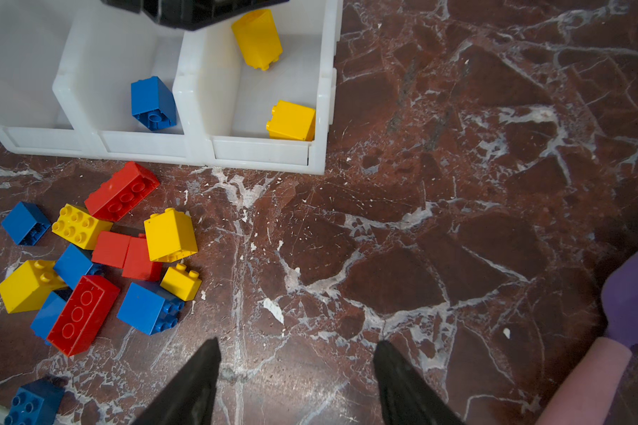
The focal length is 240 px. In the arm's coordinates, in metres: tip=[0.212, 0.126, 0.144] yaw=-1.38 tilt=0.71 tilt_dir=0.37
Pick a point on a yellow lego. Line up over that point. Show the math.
Yellow lego: at (76, 226)
Going straight down, the gripper lands at: (314, 305)
Offset right in the image ≈ -0.251 m
Offset up in the image ≈ 0.075 m
Image right, in the arm's axes = (cos(yaw), sin(yaw)) = (cos(-1.38), sin(-1.38)) = (0.190, -0.982)
Image up, in the arm's axes = (-sin(yaw), cos(yaw)) = (0.982, 0.190)
Move = offset right × image right + offset up × image up = -0.251 × (0.190, -0.982) + 0.075 × (0.982, 0.190) = (0.026, 0.261) m
Goal = tip + move = (0.212, 0.126) + (0.026, 0.261) = (0.238, 0.387) m
Distance to move = √(0.026² + 0.261²) = 0.262 m
Lined up to begin with (within 0.02 m)? 0.262 ≥ 0.02, so no
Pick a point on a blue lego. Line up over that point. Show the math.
Blue lego: at (150, 309)
Going straight down, the gripper lands at: (314, 305)
Offset right in the image ≈ -0.145 m
Offset up in the image ≈ -0.002 m
Image right, in the arm's axes = (cos(yaw), sin(yaw)) = (cos(-1.38), sin(-1.38)) = (0.190, -0.982)
Image up, in the arm's axes = (-sin(yaw), cos(yaw)) = (0.982, 0.190)
Move = offset right × image right + offset up × image up = -0.145 × (0.190, -0.982) + (-0.002) × (0.982, 0.190) = (-0.030, 0.142) m
Goal = tip + move = (0.212, 0.126) + (-0.030, 0.142) = (0.182, 0.268) m
Distance to move = √((-0.030)² + 0.142²) = 0.145 m
Lined up to begin with (within 0.02 m)? 0.145 ≥ 0.02, so no
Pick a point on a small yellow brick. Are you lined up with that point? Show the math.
Small yellow brick: at (24, 289)
Going straight down, the gripper lands at: (314, 305)
Offset right in the image ≈ -0.283 m
Offset up in the image ≈ 0.014 m
Image right, in the arm's axes = (cos(yaw), sin(yaw)) = (cos(-1.38), sin(-1.38)) = (0.190, -0.982)
Image up, in the arm's axes = (-sin(yaw), cos(yaw)) = (0.982, 0.190)
Move = offset right × image right + offset up × image up = -0.283 × (0.190, -0.982) + 0.014 × (0.982, 0.190) = (-0.040, 0.281) m
Goal = tip + move = (0.212, 0.126) + (-0.040, 0.281) = (0.172, 0.407) m
Distance to move = √((-0.040)² + 0.281²) = 0.284 m
Lined up (within 0.02 m)? 0.284 ≥ 0.02, so no
